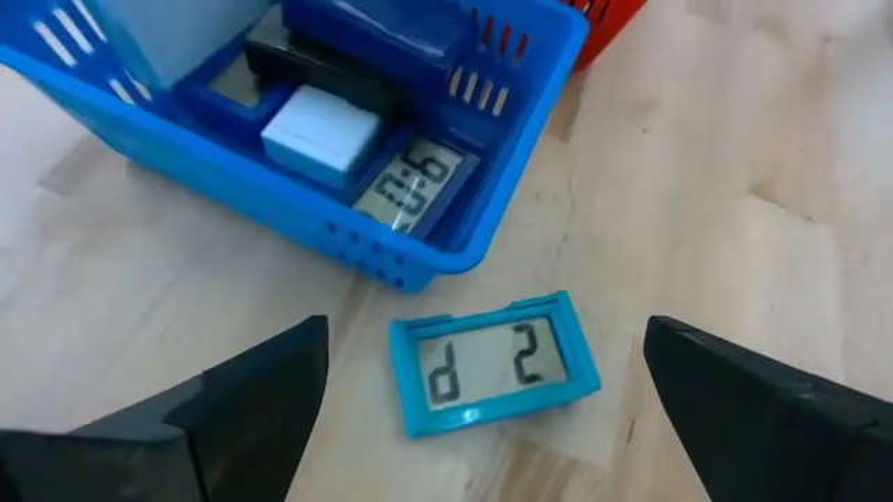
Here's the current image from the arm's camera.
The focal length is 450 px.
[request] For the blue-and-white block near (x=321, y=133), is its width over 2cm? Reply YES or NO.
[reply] YES.
